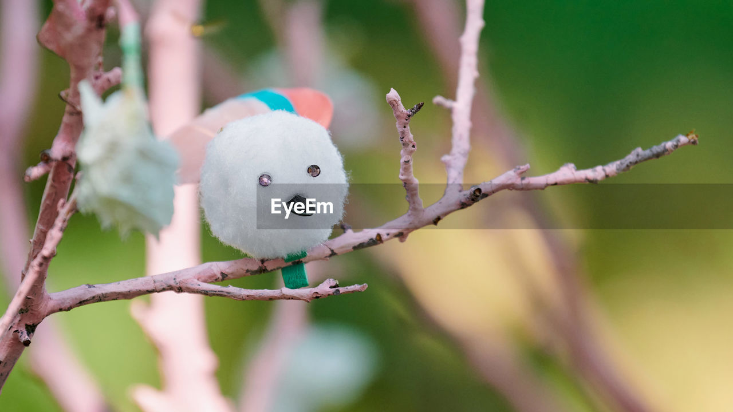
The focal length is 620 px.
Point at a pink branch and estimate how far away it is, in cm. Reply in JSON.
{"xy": [364, 236], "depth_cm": 18.9}
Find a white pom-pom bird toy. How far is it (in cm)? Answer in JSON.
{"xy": [269, 174], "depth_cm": 16.5}
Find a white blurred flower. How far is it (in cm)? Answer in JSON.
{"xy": [123, 163], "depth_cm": 13.9}
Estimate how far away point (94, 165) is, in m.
0.137
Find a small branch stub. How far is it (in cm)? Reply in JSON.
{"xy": [407, 150], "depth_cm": 16.7}
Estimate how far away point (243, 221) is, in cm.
16.9
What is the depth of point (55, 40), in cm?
14.3
